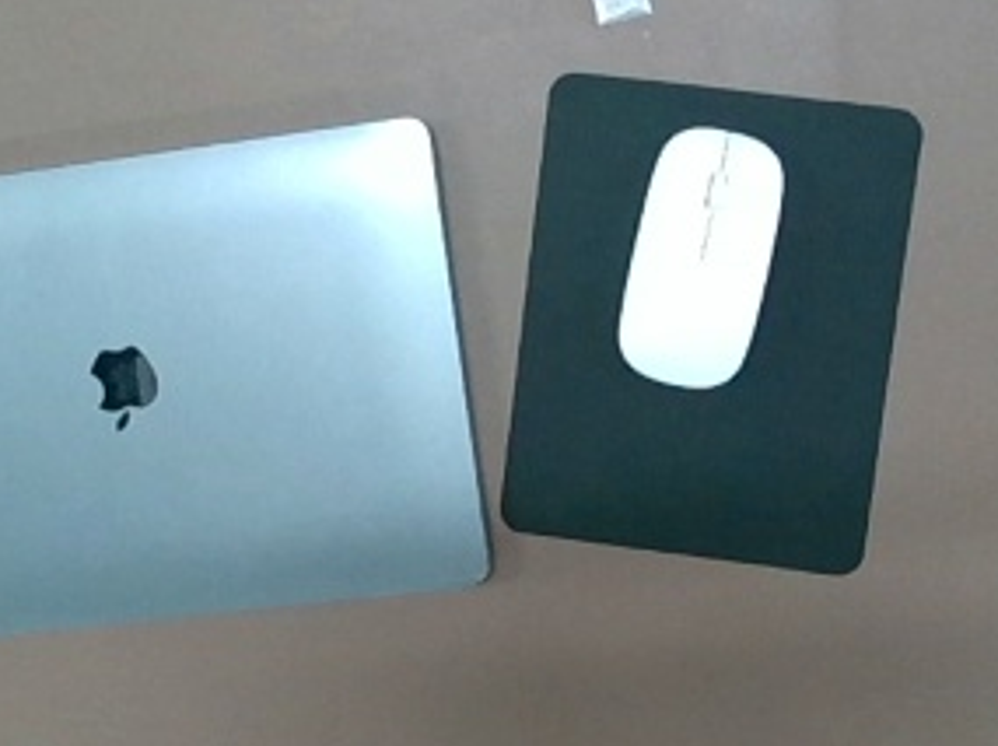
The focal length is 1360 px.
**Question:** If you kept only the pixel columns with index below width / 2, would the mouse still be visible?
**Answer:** no

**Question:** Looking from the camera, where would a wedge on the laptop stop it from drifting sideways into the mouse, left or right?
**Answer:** right

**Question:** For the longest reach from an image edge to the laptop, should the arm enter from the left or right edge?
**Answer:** right

